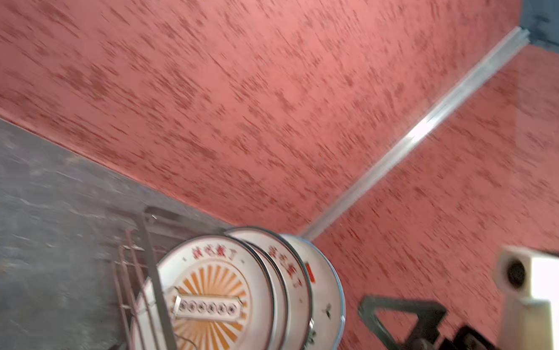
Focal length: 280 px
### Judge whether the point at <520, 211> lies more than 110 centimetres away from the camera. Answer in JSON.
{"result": false}

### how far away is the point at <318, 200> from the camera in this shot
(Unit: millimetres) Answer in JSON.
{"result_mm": 943}

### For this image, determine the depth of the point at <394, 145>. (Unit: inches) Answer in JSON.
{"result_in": 37.2}

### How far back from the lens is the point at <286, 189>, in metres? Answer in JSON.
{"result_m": 0.839}

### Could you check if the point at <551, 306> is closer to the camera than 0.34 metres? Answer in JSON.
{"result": true}

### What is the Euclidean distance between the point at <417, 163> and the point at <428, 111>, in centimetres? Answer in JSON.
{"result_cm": 15.5}

